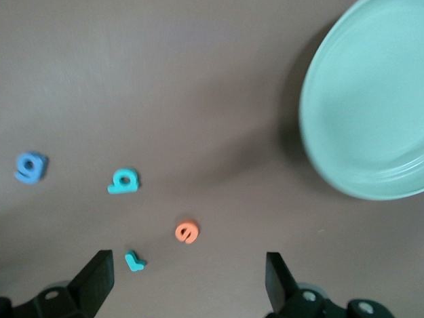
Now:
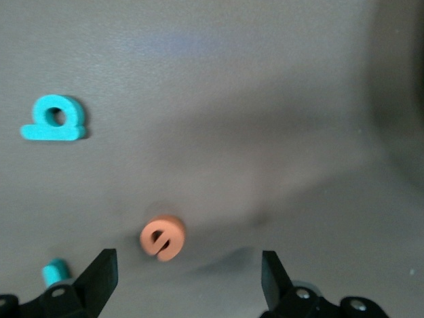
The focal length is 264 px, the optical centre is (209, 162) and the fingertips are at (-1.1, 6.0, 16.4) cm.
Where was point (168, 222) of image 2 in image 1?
[188, 223]
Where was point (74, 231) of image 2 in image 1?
[138, 235]
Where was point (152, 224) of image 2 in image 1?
[179, 226]
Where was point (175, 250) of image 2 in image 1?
[194, 237]
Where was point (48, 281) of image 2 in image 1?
[129, 262]
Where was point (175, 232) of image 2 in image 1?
[192, 228]
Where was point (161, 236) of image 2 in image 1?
[185, 231]
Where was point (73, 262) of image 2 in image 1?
[139, 251]
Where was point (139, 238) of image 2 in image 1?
[174, 234]
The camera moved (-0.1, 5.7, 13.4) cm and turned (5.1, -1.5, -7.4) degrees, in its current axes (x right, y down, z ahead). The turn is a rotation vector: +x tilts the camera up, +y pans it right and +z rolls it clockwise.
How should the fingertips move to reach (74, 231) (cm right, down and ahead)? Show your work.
Match in image 1: (138, 235)
Lens distortion: small
Without the rotation = (138, 235) rotated by (-5.1, 1.5, 7.4) degrees = (133, 251)
Shift in x = 133 − 74 = 59 px
Pixels from centre = 133 − 209 = -76 px
Depth = (focal length × move right − pixels from centre × move ahead) / shift = (264 × (-0.1) − (-76) × 13.4) / 59 = (-26.4 − (-1018.4)) / 59 = 992 / 59 = 16.8 cm
Right of the camera ≈ -8.7 cm
Down from the camera ≈ 4.5 cm
Offset = (right, down, depth) − fingertips = (-8.7, 4.5, 16.8) − (-1.1, 6.0, 16.4) = (-7.6, -1.5, 0.4) cm
Would closing now pinch that exact spot? no
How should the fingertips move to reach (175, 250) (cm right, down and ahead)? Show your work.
Match in image 1: (194, 237)
Lens distortion: small, but the point shifts too little to triangulate reliably
Estimated depth ≈ 15.8 cm
Right of the camera = (x − centre x) × depth / focal length = (175 − 209) × 15.8 / 264 = -2.0 cm
Down from the camera = (y − centre y) × depth / focal length = (250 − 162) × 15.8 / 264 = 5.3 cm
Offset = (right, down, depth) − fingertips = (-2.0, 5.3, 15.8) − (-1.1, 6.0, 16.4) = (-0.9, -0.7, -0.6) cm
Would closing now pinch that exact spot? yes
